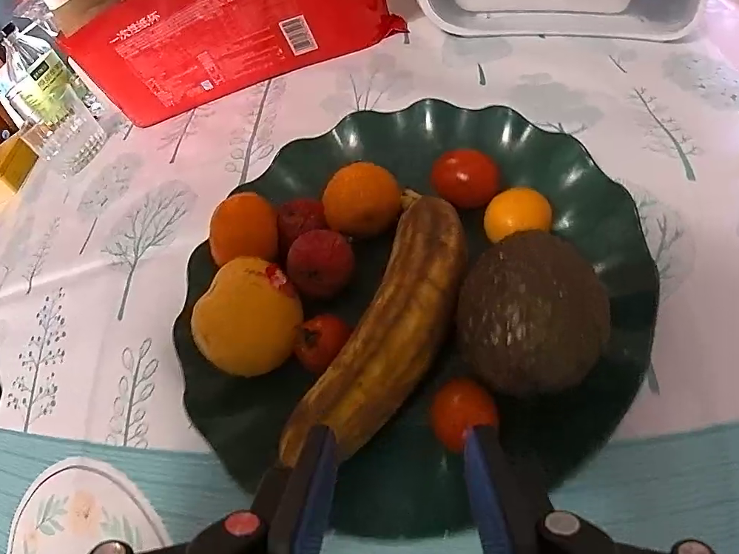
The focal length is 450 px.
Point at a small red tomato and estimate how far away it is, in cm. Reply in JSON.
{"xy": [461, 410], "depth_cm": 17.2}
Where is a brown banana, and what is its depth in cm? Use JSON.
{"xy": [391, 321], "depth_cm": 17.8}
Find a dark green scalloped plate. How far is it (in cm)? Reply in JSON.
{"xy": [591, 166], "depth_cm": 21.1}
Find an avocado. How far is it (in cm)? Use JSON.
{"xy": [535, 313], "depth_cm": 15.3}
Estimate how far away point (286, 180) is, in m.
0.260
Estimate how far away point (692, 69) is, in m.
0.266
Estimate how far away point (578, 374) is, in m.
0.153
